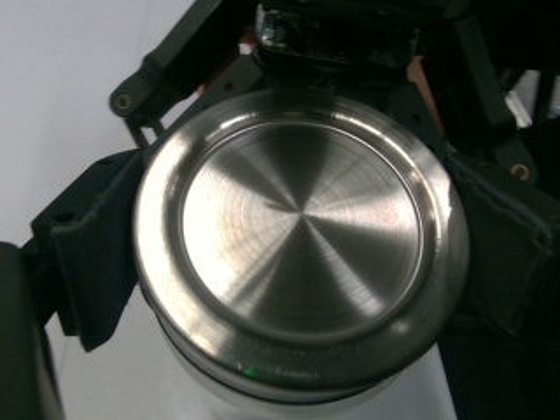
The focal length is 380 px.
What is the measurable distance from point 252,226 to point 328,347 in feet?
0.094

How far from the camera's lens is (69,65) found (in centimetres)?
30.8

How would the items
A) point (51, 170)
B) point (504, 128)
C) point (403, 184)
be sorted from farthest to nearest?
point (51, 170) > point (504, 128) > point (403, 184)

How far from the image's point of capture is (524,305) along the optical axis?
2.97 inches

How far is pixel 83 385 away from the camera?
0.597 feet

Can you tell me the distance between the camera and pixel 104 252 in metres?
0.076

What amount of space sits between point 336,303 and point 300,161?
0.034 meters

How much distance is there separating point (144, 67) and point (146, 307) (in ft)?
0.445

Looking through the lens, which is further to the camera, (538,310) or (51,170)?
(51,170)

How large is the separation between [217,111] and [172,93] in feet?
0.138

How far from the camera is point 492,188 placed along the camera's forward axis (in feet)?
0.275

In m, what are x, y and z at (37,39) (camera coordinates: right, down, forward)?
(-0.213, -0.150, 0.323)

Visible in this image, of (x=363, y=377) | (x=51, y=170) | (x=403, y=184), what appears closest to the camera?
(x=363, y=377)

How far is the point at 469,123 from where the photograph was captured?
0.390ft

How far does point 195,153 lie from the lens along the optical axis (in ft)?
0.288

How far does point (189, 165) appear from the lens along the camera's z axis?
0.283ft

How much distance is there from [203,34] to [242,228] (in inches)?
2.81

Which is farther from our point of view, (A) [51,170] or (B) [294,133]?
(A) [51,170]

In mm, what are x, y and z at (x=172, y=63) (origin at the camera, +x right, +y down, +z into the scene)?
(-34, -46, 116)

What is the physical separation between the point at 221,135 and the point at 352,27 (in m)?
0.054

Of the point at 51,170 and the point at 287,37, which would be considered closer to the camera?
the point at 287,37

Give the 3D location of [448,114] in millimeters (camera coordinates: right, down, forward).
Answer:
(57, -32, 130)

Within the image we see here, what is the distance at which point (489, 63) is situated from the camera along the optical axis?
11.0 cm
